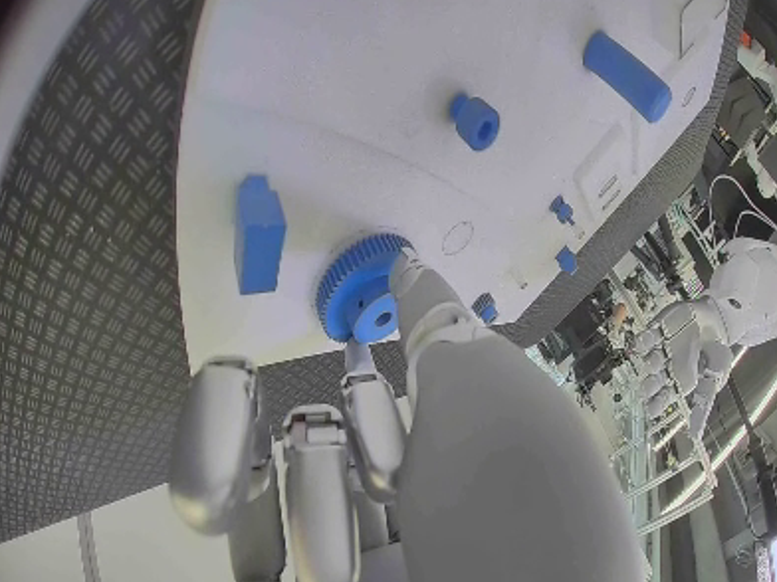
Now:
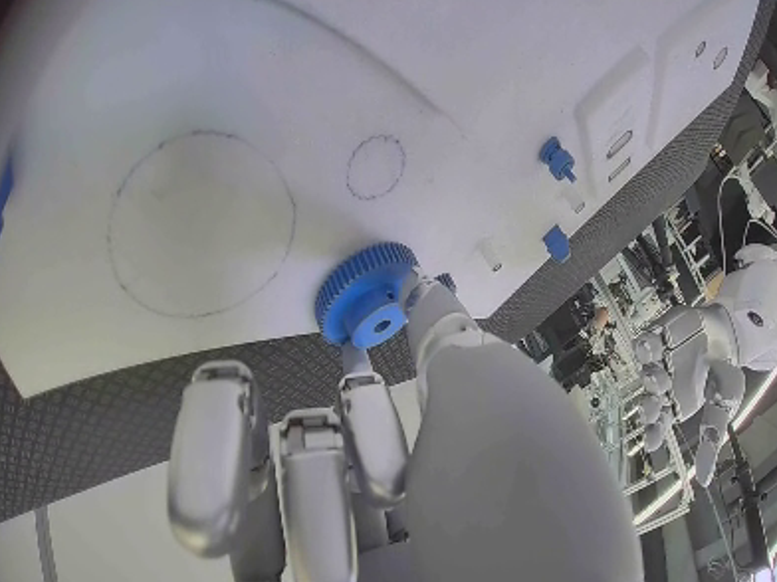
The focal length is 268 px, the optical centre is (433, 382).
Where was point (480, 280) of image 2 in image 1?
[512, 295]
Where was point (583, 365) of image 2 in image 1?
[603, 361]
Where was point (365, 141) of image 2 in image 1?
[453, 226]
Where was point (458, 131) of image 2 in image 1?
[501, 211]
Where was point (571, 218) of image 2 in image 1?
[576, 241]
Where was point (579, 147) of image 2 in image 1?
[578, 197]
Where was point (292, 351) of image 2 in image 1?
[381, 354]
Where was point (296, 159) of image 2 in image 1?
[418, 239]
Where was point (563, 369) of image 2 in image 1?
[584, 366]
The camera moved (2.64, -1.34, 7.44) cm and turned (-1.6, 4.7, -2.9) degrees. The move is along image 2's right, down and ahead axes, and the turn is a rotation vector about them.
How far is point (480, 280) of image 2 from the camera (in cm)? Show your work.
Same point in image 1: (512, 295)
Lens distortion: too large to triangulate
Estimated depth ≈ 23.5 cm
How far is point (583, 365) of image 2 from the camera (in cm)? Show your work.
Same point in image 1: (603, 361)
Lens distortion: too large to triangulate
Estimated depth ≈ 192.5 cm
